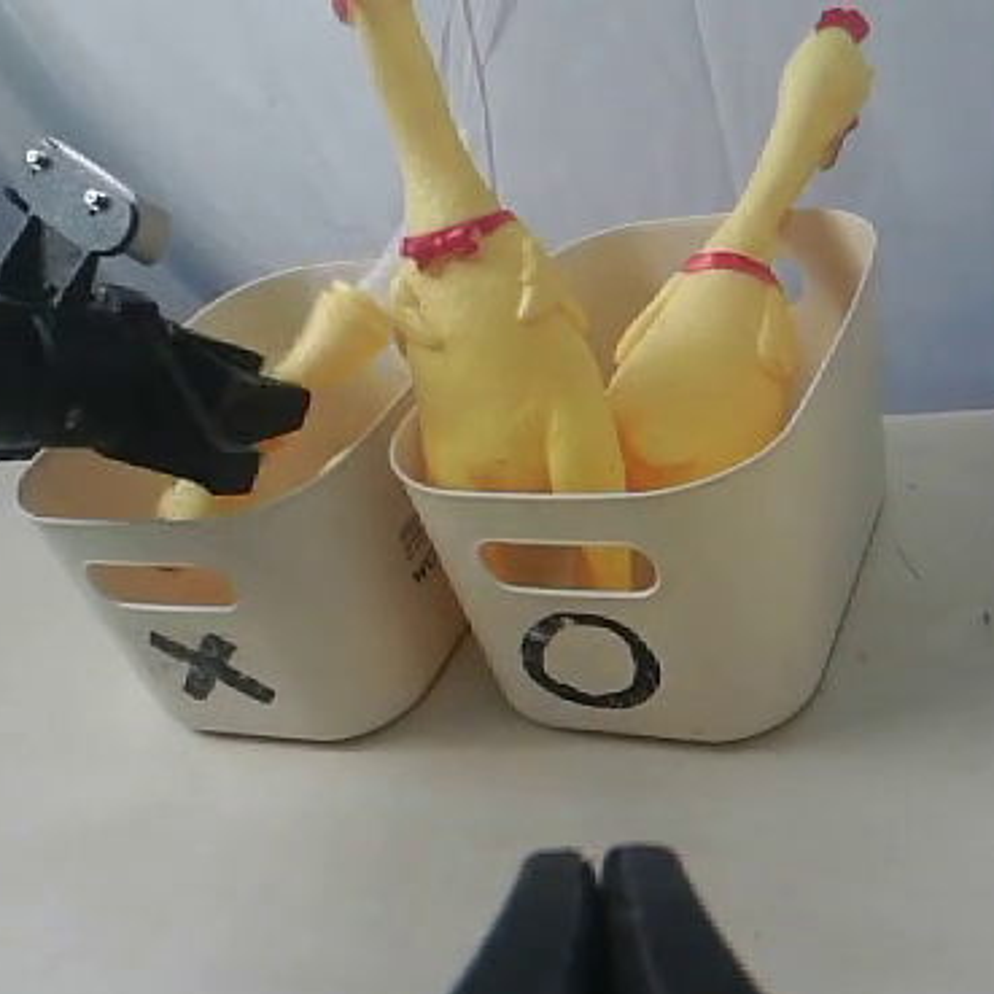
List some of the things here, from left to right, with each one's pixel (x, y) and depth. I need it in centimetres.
beige plastic bin: [324, 607]; 58.0 cm
beige plastic bin: [758, 561]; 51.1 cm

